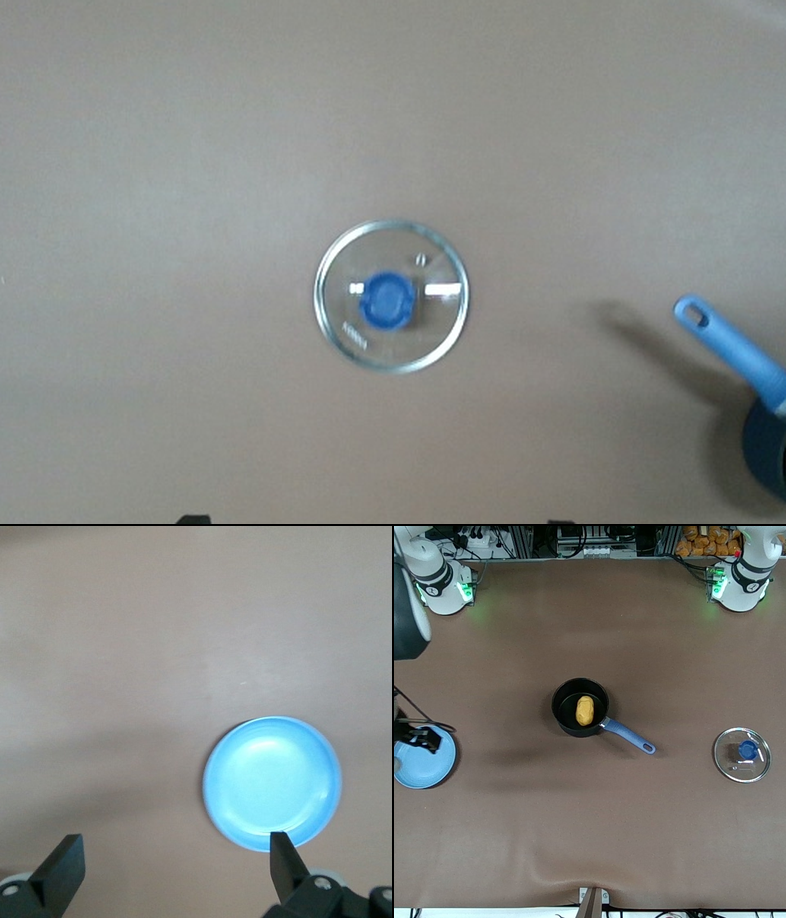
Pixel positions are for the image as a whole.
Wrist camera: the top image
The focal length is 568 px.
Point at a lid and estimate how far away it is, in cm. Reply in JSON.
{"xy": [394, 297], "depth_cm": 58.7}
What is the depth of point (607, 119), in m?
0.610
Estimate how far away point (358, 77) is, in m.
0.613
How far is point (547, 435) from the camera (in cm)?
65.8
